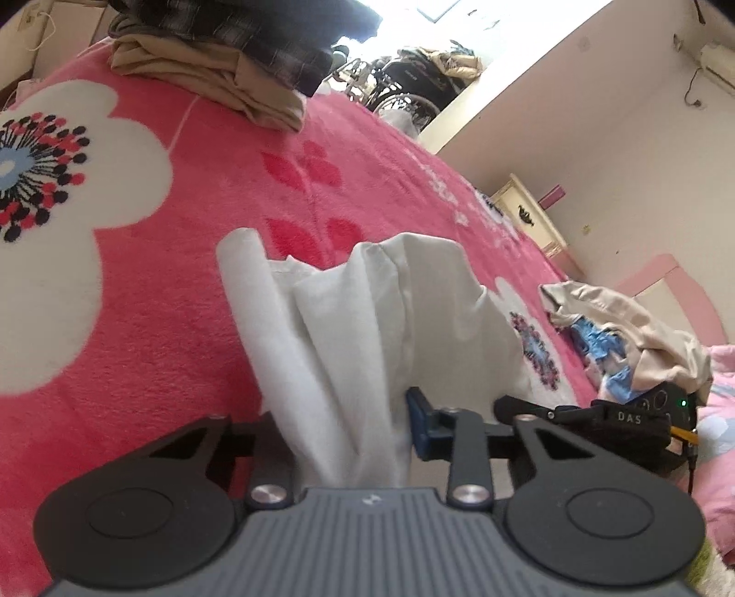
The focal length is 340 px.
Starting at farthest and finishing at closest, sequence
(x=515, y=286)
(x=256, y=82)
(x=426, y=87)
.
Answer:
(x=426, y=87) > (x=515, y=286) > (x=256, y=82)

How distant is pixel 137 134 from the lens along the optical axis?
6.95 inches

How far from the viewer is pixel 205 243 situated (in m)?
0.177

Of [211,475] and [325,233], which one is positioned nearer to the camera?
[211,475]

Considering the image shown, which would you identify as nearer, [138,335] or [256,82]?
[138,335]

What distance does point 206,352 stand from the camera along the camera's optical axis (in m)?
0.144

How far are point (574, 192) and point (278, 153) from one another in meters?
2.117

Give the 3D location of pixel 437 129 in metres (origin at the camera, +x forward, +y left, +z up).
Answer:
(1.754, -0.372, 1.067)

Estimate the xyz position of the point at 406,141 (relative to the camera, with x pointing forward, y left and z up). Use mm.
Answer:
(628, -67, 348)

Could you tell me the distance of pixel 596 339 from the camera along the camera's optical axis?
2.253 ft

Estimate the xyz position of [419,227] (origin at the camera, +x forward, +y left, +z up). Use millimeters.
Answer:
(411, -57, 107)

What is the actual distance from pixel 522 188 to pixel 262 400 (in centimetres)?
183.4

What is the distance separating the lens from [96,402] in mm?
97

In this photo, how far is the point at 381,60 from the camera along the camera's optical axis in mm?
1731

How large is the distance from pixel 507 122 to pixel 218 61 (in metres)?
1.797

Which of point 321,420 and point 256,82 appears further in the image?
point 256,82

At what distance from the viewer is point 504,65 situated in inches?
56.87

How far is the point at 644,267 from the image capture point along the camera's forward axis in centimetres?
135.8

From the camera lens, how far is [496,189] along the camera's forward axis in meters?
1.904

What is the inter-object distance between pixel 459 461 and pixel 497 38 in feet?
9.342

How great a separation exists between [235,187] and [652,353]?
83.2 centimetres

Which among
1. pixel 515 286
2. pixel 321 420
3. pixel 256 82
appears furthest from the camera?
pixel 515 286

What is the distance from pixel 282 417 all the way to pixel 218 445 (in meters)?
0.021
